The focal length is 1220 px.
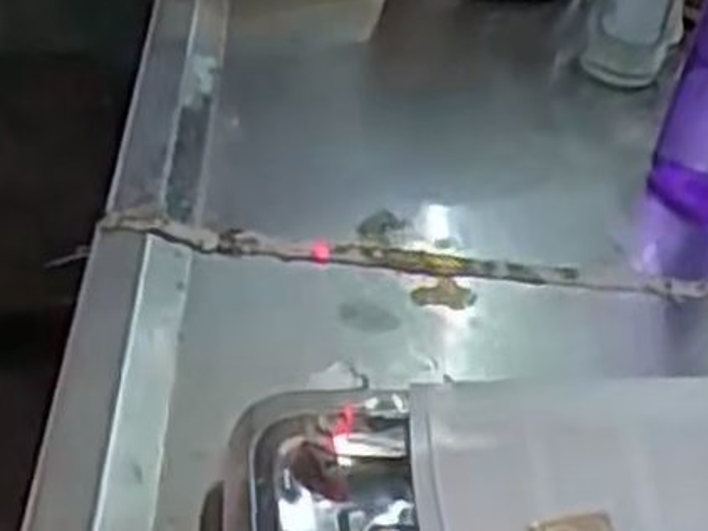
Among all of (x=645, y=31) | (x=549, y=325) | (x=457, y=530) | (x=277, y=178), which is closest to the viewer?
(x=457, y=530)

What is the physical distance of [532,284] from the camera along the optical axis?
1.830ft

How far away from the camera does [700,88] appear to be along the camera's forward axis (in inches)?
23.61

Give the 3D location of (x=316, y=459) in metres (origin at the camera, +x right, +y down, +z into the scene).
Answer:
(-0.014, 0.071, 0.446)

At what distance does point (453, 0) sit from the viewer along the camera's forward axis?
0.763m

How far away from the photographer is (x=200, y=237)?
1.774ft

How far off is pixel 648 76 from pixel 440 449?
0.359 metres

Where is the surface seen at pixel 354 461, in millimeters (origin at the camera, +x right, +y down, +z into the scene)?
(0, 72, 451)

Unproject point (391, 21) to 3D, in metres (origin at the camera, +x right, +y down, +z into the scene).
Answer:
(0.025, -0.164, 0.811)

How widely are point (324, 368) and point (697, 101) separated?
24.8 cm

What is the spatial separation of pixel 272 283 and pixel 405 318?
0.195 feet

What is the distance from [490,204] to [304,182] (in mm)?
145

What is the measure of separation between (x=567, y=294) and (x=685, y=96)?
137 millimetres

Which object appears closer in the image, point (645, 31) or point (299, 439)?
point (299, 439)

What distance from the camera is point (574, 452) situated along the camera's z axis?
46.4cm

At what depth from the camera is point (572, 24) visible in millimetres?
777

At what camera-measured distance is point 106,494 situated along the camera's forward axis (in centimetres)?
43.2

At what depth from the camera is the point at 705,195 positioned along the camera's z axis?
622 mm

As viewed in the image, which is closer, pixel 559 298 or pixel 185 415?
pixel 185 415

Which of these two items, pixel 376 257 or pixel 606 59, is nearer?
pixel 376 257

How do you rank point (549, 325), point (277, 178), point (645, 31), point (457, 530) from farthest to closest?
1. point (277, 178)
2. point (645, 31)
3. point (549, 325)
4. point (457, 530)

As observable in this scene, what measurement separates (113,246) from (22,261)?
1.183 metres

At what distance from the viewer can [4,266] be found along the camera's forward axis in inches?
66.12
